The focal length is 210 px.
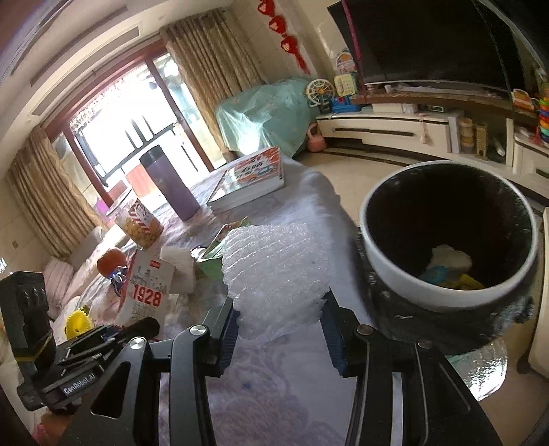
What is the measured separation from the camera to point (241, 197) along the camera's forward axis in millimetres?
363

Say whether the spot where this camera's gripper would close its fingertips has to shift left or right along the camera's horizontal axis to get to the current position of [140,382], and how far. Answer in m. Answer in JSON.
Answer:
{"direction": "left", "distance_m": 0.046}

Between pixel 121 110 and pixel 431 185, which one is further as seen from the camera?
pixel 121 110

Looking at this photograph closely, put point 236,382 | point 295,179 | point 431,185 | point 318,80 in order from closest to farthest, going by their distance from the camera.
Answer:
1. point 236,382
2. point 431,185
3. point 295,179
4. point 318,80

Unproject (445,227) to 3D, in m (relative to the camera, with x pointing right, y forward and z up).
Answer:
(0.231, 0.228, 0.011)

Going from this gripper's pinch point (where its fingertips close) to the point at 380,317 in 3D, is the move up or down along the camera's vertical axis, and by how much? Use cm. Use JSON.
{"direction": "down", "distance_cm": 2.9}

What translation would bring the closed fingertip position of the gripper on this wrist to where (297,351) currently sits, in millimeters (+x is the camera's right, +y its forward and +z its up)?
(13, 12, -49)

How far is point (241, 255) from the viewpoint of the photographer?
0.107 m

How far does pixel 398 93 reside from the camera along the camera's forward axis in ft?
2.810

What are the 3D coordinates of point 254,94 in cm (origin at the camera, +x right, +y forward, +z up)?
(-22.1, 165.3, 131.0)

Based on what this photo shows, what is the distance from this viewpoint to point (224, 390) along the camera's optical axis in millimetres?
133

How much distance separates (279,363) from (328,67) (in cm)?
194.1

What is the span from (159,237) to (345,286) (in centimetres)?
43.0

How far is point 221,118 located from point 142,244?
1.754m

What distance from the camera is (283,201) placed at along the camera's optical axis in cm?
31.5

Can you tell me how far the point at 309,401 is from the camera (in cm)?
10.8

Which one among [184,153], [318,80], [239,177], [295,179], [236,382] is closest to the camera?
[236,382]

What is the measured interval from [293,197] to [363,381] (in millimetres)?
278

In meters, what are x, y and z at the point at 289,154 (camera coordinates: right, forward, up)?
(0.081, 1.518, 0.604)

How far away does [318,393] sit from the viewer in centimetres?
11.0

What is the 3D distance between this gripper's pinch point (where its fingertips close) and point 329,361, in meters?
0.061

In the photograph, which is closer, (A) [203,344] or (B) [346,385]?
(A) [203,344]

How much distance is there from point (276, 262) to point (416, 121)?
3.936ft

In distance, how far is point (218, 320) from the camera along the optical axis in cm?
8.3

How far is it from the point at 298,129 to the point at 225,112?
73.4cm

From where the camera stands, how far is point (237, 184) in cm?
37.9

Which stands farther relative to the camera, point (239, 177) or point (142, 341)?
point (239, 177)
